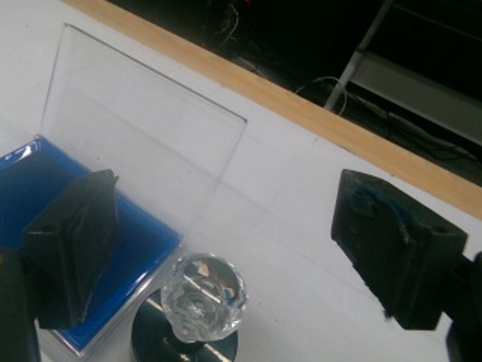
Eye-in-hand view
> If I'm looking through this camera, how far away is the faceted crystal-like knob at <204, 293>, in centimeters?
Approximately 12.5 centimeters.
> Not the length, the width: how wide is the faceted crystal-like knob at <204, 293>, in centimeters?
Probably around 3.3 centimeters.
